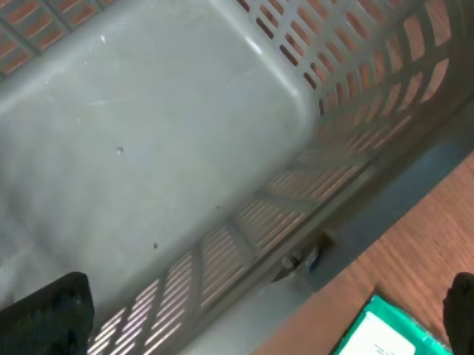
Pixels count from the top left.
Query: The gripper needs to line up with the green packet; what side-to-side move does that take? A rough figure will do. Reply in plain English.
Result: Laterally, the green packet lies away from the gripper tips by 0.12 m to the right.
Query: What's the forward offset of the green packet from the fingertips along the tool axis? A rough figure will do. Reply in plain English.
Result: The gripper's remaining advance to be level with the green packet is 0.21 m.
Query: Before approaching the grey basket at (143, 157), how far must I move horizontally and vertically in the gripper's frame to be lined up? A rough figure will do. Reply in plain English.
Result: To line the gripper up with the grey basket at (143, 157) in its own frame, it should move 0.12 m to the left and 0.11 m down.
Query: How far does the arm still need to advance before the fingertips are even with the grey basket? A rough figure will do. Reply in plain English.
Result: Projected onto the approach axis, the distance from the fingertips to the grey basket comes to 0.29 m.
